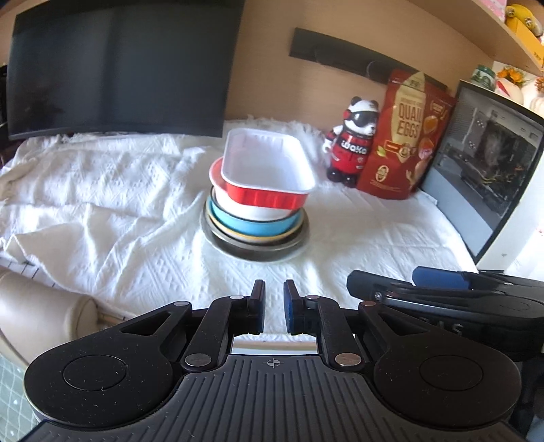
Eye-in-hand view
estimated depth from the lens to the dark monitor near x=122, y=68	45.8cm
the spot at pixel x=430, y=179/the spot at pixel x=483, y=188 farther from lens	the spot at pixel x=430, y=179
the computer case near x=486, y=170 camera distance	48.2cm
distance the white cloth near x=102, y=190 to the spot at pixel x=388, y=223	66.5cm
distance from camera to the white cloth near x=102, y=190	43.8cm
